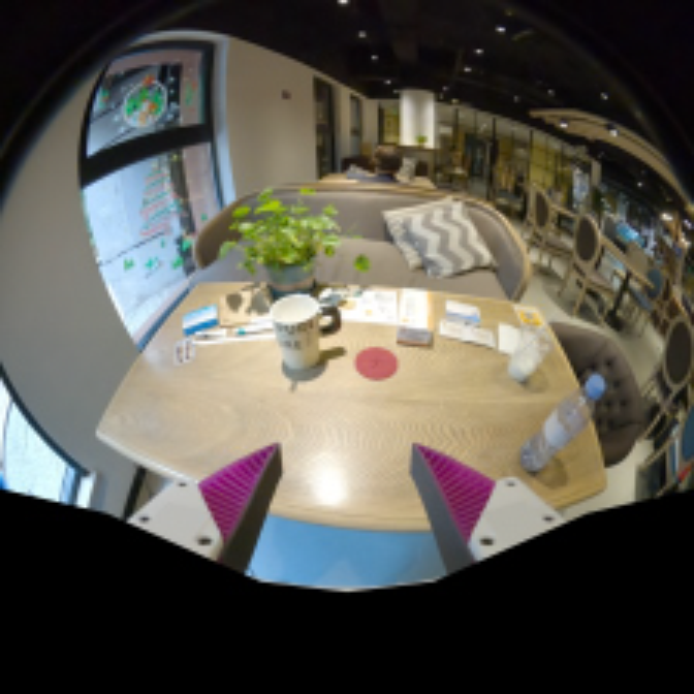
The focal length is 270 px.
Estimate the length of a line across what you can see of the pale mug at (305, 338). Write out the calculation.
Physical size ≈ 14.0 cm
Edge pixels: (305, 295), (305, 367)
Size in the image = 367 − 295 = 72 px
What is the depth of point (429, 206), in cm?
133.1
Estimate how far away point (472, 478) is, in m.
0.100
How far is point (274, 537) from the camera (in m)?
0.870
